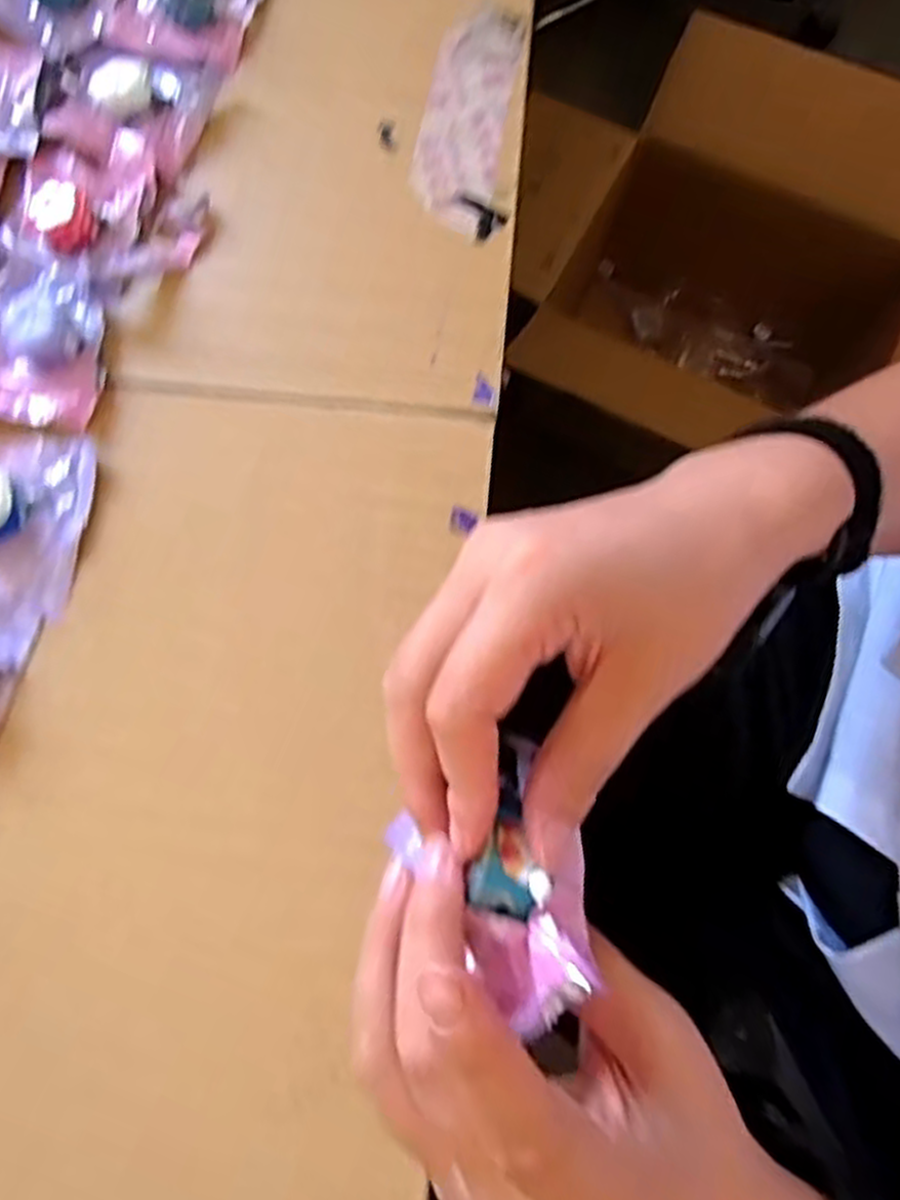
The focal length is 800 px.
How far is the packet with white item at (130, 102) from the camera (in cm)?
46.3
